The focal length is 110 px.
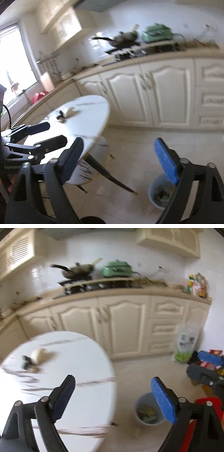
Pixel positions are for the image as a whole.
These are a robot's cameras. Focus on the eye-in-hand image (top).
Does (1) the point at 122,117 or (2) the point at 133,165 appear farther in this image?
(1) the point at 122,117

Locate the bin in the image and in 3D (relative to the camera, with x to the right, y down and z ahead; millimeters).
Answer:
(159, 193), at (318, 560, 515)

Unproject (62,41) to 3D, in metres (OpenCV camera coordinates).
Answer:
(-0.706, -0.970, 1.120)

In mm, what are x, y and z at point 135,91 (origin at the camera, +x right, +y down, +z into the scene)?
(193, -169, 845)

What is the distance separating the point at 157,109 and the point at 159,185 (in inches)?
23.92

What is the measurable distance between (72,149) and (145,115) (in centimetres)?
93.0

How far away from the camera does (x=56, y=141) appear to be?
0.164 metres

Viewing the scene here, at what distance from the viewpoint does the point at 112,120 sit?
4.050 ft

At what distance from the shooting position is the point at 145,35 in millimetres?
602

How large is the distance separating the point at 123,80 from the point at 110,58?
0.679 meters

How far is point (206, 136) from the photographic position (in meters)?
0.701

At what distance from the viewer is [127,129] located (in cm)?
123.3

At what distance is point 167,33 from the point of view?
1.667 feet

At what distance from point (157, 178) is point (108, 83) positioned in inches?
32.42

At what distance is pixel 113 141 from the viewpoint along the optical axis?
3.804ft

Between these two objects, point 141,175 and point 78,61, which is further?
point 78,61

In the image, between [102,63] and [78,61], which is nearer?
[102,63]

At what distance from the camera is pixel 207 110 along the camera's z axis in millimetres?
591
